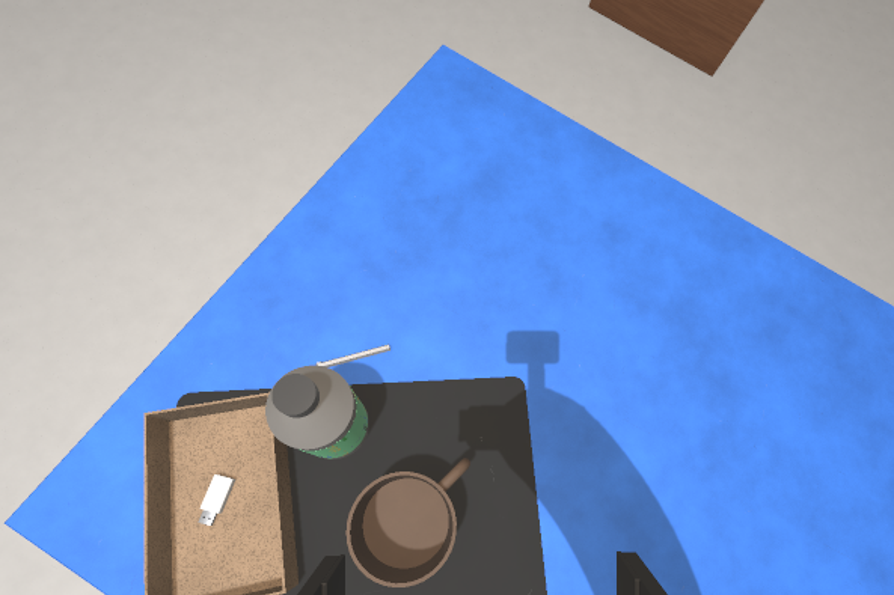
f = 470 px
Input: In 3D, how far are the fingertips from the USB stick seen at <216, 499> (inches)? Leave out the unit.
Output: 16.0
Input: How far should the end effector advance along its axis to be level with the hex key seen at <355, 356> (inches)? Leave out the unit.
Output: 14.7
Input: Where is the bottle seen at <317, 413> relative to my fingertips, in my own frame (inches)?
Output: left by 4.8, up by 0.6, forward by 8.8
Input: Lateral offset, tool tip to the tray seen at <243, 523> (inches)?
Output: left by 8.8
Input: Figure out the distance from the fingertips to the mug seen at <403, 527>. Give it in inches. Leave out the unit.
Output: 14.0
